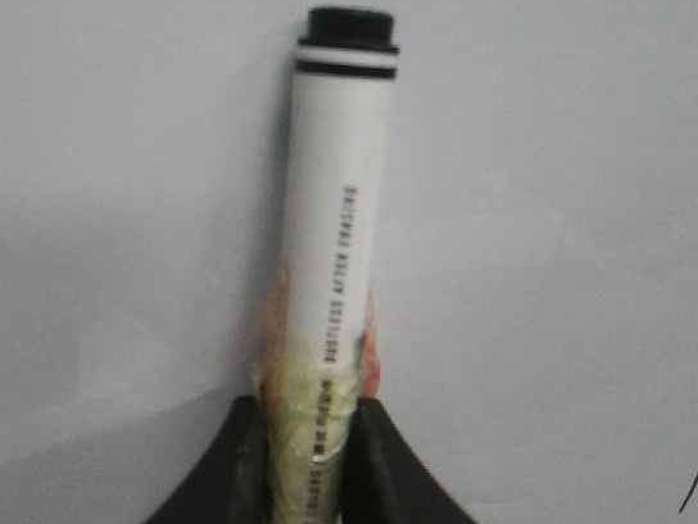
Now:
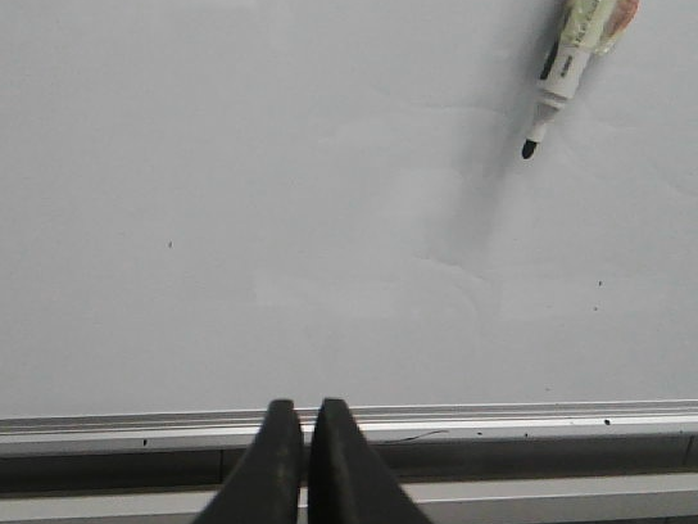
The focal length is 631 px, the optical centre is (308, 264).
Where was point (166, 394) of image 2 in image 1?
out of view
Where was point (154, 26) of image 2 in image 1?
out of view
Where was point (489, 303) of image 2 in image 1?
out of view
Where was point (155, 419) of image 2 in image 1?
out of view
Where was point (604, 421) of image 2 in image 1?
out of view
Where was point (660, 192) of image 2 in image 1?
out of view
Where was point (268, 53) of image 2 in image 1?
out of view
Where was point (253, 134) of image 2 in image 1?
out of view
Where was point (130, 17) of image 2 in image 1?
out of view
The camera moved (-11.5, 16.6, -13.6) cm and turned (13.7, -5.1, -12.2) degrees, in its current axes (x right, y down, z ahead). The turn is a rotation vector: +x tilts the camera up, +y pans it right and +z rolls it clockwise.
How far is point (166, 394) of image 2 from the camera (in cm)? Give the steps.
Match in image 1: out of view, so can't triangulate
Estimated depth ≈ 29.6 cm
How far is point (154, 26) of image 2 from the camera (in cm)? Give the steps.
Match in image 1: out of view, so can't triangulate
Estimated depth ≈ 24.2 cm
